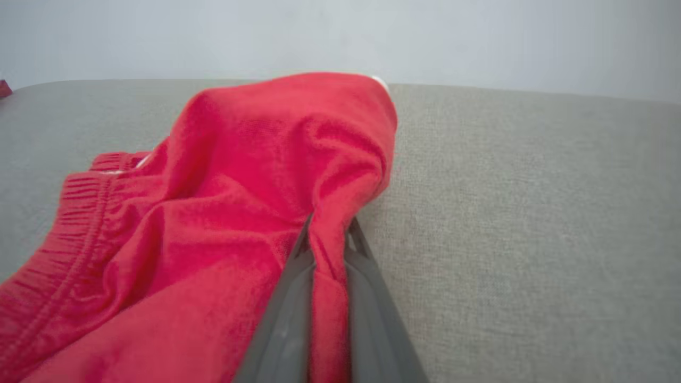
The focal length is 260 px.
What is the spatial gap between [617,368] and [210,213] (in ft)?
0.63

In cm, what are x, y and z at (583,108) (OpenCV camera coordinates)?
(21.9, -9.3, 22.4)

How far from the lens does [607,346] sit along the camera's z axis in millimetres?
103

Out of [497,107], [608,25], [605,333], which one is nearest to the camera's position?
[605,333]

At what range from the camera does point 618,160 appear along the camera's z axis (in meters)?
0.17

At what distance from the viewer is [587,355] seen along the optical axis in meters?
0.10

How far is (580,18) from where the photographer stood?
12.64 inches

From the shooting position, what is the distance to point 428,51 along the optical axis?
38.9 centimetres

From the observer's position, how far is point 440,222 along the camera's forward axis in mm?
147

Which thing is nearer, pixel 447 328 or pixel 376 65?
pixel 447 328

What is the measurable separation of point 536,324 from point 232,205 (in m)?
0.15

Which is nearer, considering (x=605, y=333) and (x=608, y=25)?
(x=605, y=333)

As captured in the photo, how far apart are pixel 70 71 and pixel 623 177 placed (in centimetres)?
91.1

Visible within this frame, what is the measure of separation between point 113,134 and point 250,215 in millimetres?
227

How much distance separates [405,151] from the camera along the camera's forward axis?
19.3cm

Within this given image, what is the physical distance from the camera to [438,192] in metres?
0.16

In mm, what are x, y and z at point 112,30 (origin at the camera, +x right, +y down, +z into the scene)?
(-425, -335, 450)

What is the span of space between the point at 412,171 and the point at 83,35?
69.6cm

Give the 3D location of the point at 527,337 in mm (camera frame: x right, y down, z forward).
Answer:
(80, 54, 108)

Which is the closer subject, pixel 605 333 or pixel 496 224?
pixel 605 333

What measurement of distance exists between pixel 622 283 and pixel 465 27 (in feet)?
1.26

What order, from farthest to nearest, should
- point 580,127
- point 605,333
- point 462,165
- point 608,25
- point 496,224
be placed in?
1. point 608,25
2. point 580,127
3. point 462,165
4. point 496,224
5. point 605,333

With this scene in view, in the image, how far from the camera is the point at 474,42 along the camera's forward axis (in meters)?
0.37
